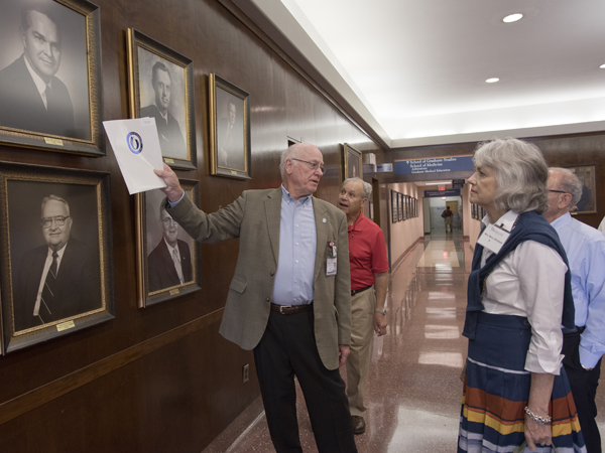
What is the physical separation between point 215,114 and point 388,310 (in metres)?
4.69

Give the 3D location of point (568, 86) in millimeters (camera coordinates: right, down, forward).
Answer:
(5542, -2934, 8188)

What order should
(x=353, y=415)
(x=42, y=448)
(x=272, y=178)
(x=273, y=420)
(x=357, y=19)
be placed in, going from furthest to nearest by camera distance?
(x=357, y=19), (x=272, y=178), (x=353, y=415), (x=273, y=420), (x=42, y=448)

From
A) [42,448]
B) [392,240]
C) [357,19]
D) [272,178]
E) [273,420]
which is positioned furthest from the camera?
[392,240]

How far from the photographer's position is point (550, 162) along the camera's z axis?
9352mm

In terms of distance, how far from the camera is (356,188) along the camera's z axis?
298 centimetres

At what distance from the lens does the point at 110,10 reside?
1.91 m

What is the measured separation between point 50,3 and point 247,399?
9.51 feet

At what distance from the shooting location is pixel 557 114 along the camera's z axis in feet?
30.8

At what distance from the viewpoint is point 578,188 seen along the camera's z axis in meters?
2.19

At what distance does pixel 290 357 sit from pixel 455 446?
1.53 m

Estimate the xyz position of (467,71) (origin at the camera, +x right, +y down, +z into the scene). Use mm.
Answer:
(2939, -2759, 6996)

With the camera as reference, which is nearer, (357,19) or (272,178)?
(272,178)

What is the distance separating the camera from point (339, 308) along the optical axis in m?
2.10

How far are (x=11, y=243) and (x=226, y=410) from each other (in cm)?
201

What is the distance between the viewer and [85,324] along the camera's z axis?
5.67ft

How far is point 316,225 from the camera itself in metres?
2.03

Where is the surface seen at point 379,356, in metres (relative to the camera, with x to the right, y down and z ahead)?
(0.85, 1.44, 4.34)

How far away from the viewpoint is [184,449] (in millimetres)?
2404

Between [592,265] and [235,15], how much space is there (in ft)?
9.57

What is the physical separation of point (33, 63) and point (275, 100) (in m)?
2.52

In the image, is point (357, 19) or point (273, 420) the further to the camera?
point (357, 19)

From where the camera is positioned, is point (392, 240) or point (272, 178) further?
point (392, 240)
